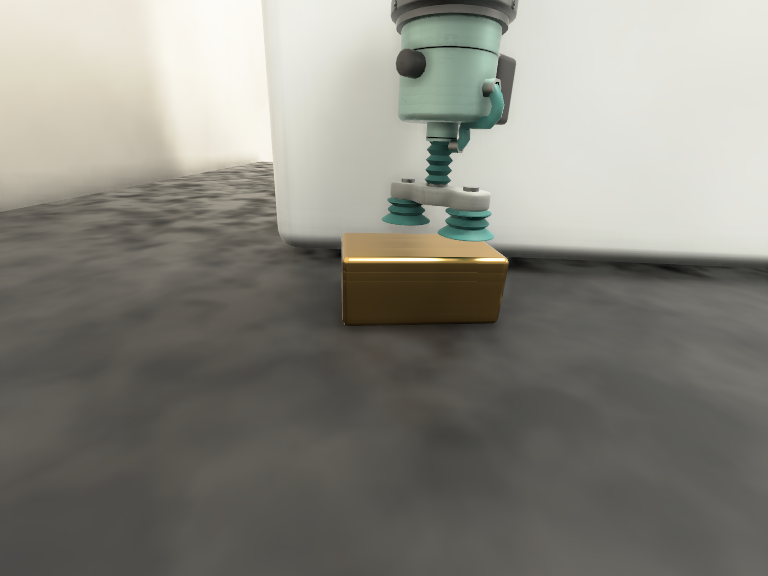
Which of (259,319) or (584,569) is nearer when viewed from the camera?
(584,569)

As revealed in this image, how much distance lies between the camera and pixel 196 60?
90.9 cm

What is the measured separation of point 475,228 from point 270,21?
0.21 metres

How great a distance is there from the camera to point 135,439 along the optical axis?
0.13 meters

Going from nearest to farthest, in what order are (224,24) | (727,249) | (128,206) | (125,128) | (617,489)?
(617,489), (727,249), (128,206), (125,128), (224,24)

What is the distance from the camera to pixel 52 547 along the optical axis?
0.10m

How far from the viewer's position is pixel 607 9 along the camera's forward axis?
0.24m

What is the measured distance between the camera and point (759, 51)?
0.832 ft

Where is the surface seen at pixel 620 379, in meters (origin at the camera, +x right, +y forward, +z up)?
(0.120, 0.181, -0.047)

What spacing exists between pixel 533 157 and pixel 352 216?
153 millimetres

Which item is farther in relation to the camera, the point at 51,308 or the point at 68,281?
the point at 68,281

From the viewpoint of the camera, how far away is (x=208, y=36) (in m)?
0.96

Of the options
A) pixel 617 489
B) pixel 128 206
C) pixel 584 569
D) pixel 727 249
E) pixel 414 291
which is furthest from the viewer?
pixel 128 206

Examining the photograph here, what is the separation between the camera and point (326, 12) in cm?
24.7

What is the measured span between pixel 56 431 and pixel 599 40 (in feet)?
1.24

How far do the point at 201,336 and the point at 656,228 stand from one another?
1.181 feet

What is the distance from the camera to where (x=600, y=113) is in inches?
10.63

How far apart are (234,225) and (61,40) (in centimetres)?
43.4

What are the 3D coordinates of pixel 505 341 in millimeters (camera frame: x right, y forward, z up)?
(72, 210, -32)

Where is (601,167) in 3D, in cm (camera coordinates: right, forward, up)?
(17.4, 28.5, 9.7)

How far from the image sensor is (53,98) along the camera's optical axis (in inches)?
20.71

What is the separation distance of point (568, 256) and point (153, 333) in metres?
0.32

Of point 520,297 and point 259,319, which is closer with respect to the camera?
point 259,319
